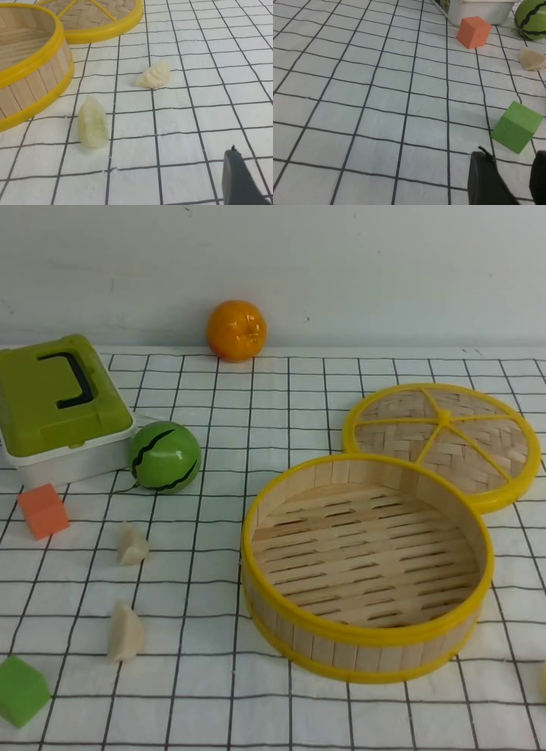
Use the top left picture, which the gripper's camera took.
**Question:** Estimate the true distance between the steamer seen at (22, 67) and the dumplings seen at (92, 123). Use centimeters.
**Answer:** 9.8cm

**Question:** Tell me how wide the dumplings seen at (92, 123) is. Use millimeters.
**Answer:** 32mm

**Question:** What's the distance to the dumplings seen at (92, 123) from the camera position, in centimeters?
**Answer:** 27.6cm

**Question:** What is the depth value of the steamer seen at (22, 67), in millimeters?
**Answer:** 282mm

